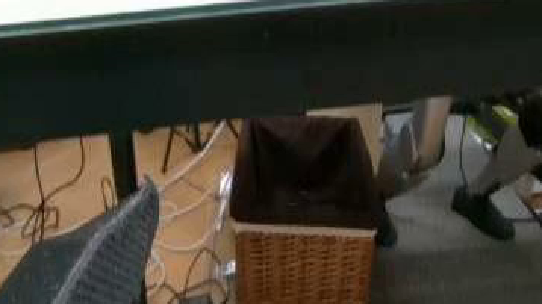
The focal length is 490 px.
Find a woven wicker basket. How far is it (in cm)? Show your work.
Location: (300, 272)
Edge pixels: (239, 270), (370, 277)
Span in the image = √((370 − 239)² + (277 − 270)²) = 131 px
Real span ≈ 28.7 cm
Distance from the camera = focal length × real span / span in the image = 490 × 28.7 / 131 = 107.4 cm
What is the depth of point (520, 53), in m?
0.24
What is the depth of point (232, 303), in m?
1.37
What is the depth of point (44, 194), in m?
1.92
